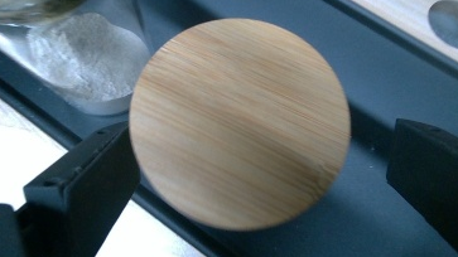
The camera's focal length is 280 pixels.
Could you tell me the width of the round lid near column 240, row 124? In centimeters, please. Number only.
6.7
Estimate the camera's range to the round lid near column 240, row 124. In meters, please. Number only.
0.083
